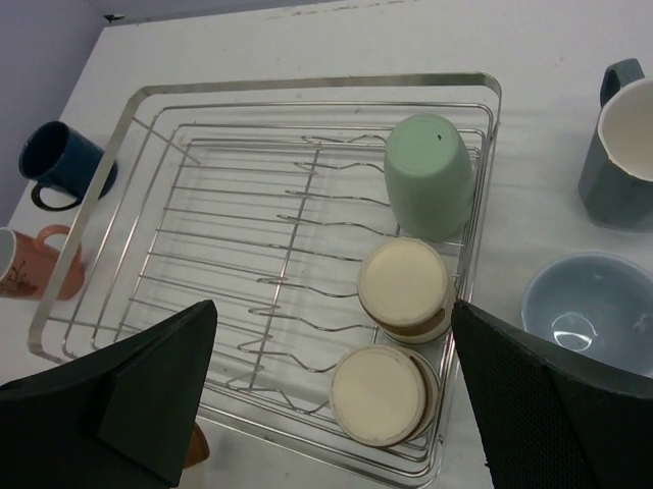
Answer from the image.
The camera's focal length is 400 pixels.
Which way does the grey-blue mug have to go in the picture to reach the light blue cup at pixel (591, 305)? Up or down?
down

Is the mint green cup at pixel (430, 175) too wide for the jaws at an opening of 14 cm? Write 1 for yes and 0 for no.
0

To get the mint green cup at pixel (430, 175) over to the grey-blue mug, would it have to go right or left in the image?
right

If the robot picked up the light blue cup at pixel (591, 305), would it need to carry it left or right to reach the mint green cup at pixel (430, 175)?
left

